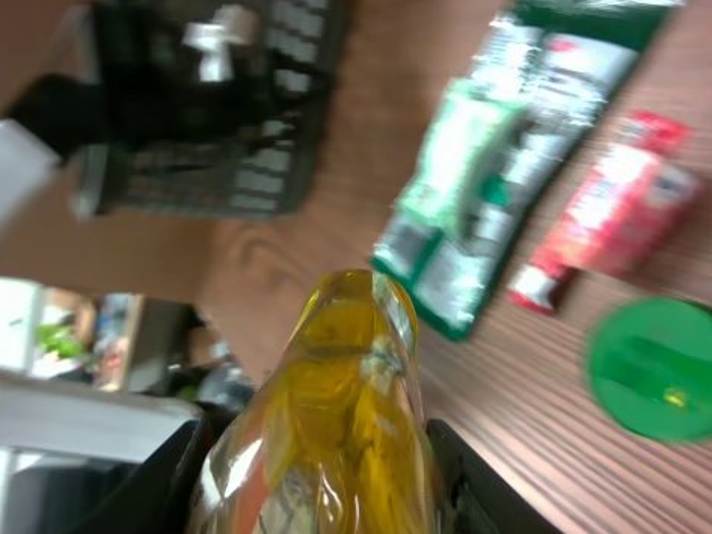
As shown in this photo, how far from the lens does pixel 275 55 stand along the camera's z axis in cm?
44.1

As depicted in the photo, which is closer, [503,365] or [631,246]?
[631,246]

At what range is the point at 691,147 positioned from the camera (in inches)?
12.20

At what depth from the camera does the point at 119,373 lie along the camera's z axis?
1.964 m

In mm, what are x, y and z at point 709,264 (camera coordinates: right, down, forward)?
(201, -1, 294)

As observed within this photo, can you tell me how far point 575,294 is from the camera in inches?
14.01

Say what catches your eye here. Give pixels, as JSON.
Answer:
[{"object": "bottle", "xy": [344, 402]}]

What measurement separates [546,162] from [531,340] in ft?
0.433

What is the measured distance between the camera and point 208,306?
944 mm

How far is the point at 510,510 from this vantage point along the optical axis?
0.063 m

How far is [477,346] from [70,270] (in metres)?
0.748

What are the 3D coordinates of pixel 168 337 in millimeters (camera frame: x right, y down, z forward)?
(-985, 367, 2491)

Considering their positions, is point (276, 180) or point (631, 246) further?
point (276, 180)

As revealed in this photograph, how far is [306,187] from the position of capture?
2.248ft

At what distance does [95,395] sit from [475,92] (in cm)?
42.5

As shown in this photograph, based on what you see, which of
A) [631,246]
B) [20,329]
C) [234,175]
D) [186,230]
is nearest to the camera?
[631,246]

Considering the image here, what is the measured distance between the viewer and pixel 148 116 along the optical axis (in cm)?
42.1

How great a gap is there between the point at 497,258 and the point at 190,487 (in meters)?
0.351
